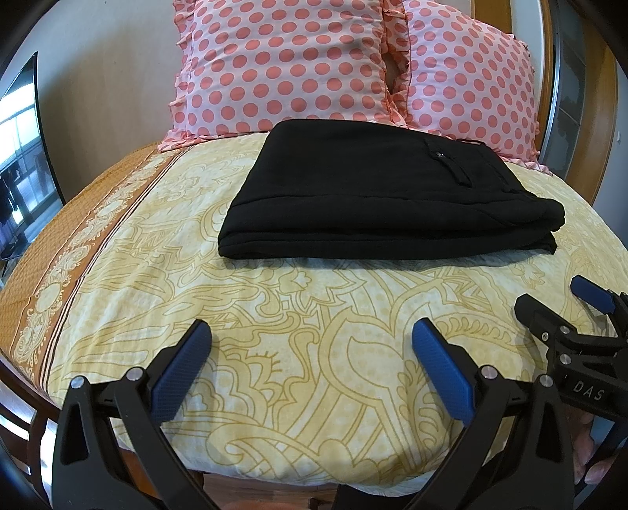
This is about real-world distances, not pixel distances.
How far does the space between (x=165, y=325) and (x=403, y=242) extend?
0.155 m

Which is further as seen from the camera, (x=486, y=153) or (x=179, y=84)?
(x=179, y=84)

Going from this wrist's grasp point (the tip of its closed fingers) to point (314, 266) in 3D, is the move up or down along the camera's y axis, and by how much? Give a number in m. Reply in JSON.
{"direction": "up", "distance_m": 0.028}

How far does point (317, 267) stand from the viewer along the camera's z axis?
0.506ft

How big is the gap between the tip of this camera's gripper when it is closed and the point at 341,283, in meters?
0.029

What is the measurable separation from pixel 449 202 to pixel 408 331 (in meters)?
0.106

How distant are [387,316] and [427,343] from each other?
0.034 m

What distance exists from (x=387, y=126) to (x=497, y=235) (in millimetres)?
225

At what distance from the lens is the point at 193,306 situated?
0.427 feet

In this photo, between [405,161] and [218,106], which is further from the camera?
[218,106]

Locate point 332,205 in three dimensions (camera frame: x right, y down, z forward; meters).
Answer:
(0.012, -0.032, 0.148)

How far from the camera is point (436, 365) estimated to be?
0.271 feet

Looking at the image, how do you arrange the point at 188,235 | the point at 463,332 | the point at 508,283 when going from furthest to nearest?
the point at 188,235, the point at 508,283, the point at 463,332

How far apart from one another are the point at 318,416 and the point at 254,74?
497 mm

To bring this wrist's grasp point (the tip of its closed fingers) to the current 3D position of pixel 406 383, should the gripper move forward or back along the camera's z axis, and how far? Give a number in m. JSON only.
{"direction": "back", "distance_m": 0.034}

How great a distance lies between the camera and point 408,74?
1.275ft

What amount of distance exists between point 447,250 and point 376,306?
6.6 centimetres

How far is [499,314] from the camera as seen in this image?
0.120 m

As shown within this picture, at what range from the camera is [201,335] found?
0.100 m

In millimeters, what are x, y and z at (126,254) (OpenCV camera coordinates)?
(-161, -2, 160)

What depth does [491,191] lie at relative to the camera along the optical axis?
7.34 inches

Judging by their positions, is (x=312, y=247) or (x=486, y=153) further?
(x=486, y=153)

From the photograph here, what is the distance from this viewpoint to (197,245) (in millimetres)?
168

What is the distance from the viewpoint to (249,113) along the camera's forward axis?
0.385 metres

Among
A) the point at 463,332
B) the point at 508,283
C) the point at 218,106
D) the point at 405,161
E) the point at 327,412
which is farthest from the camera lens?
the point at 218,106

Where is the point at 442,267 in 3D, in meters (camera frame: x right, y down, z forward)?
(0.089, 0.008, 0.150)

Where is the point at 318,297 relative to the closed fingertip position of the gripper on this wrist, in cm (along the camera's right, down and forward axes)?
(0.3, -1.1, 0.6)
